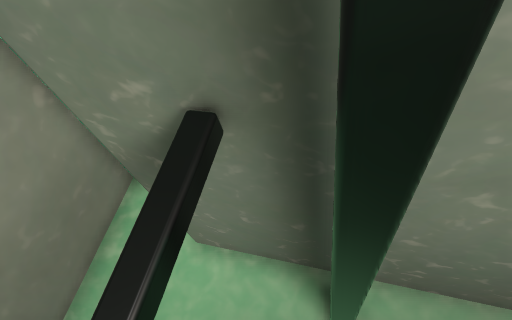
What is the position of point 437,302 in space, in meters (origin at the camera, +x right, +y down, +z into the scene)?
(0.319, 0.250, 0.604)

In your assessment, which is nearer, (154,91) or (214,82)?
(214,82)

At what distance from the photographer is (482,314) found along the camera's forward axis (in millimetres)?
583

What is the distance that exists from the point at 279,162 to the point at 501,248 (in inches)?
10.81

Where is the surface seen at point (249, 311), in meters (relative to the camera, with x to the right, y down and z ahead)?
(-0.012, 0.286, 0.650)

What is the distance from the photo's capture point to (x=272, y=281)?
0.67m

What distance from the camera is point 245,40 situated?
0.23 meters

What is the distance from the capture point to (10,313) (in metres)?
0.59

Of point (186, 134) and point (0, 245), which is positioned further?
point (0, 245)

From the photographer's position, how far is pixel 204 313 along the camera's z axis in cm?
66.2

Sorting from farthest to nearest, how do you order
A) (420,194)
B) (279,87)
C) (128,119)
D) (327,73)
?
(128,119), (420,194), (279,87), (327,73)

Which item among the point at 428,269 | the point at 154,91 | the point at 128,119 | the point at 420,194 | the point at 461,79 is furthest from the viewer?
the point at 428,269

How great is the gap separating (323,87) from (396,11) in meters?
0.16

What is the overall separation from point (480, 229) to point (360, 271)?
0.546ft

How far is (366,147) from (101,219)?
75.7 centimetres

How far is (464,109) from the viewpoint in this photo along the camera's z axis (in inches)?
9.05

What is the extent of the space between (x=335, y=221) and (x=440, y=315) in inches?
20.18

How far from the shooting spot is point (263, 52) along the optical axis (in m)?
0.23

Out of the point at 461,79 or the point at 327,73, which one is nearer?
the point at 461,79

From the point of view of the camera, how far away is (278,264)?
68.8 cm

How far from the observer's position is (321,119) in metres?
0.28

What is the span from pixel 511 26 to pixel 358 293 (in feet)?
0.92

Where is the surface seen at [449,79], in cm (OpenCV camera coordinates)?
(5.8, -2.4, 10.3)
